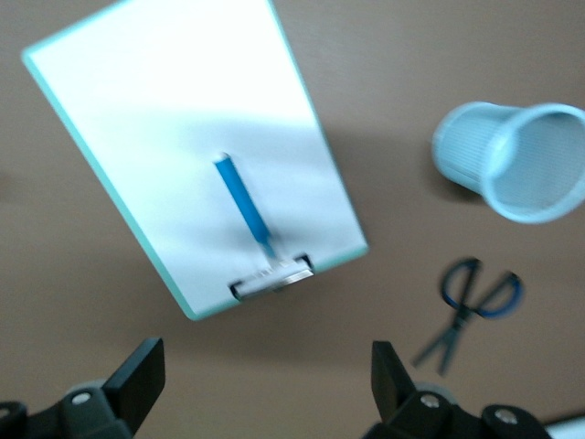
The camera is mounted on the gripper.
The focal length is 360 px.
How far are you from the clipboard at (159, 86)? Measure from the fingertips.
270 millimeters
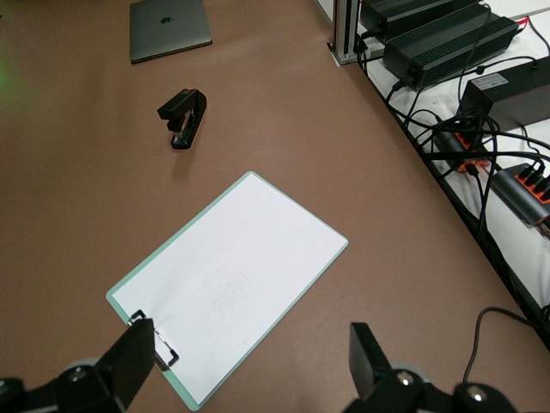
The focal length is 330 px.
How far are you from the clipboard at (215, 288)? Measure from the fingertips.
334 millimeters
